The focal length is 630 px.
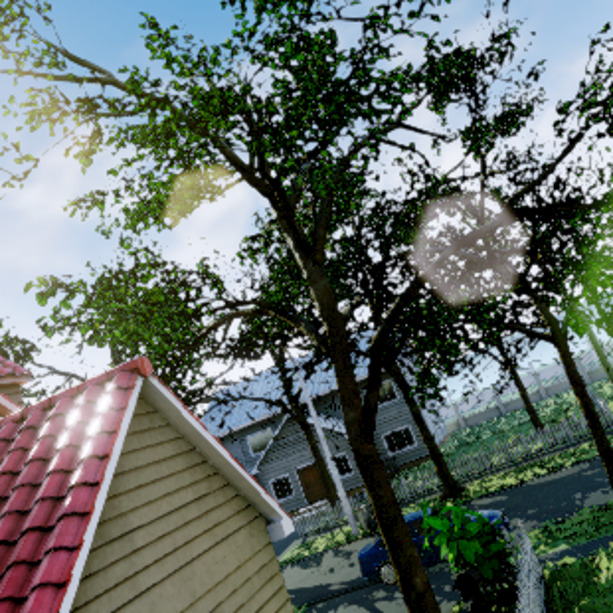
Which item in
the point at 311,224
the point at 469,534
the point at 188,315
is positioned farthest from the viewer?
the point at 311,224

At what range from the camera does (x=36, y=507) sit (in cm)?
845

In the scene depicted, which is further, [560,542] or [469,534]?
[560,542]

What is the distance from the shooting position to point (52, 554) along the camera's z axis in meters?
7.62

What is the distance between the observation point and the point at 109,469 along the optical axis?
338 inches

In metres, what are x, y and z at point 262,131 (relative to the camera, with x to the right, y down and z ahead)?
(-0.74, -2.98, 10.33)

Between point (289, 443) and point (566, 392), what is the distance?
852 inches

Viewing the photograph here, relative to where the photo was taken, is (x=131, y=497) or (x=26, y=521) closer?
(x=26, y=521)

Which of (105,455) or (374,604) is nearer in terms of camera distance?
(105,455)

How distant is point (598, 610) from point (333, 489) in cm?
2337

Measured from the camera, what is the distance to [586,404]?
17006 millimetres

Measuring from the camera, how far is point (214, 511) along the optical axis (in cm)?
1110

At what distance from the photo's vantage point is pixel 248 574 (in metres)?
11.3

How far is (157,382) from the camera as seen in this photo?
33.9ft

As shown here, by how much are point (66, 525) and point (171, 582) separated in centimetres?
218

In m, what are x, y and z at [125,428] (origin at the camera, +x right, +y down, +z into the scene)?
(-2.52, 1.62, 9.19)

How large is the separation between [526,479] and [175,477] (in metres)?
19.4

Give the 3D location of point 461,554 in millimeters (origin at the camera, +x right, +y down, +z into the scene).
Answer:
(3348, 5189, 14320)

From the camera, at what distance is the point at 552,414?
3978 cm

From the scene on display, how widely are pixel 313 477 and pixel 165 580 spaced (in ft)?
104

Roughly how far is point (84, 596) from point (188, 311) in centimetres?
486

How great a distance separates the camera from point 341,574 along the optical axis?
76.5 ft

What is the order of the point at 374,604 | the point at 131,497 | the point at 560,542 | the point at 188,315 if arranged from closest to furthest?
the point at 131,497 → the point at 188,315 → the point at 560,542 → the point at 374,604
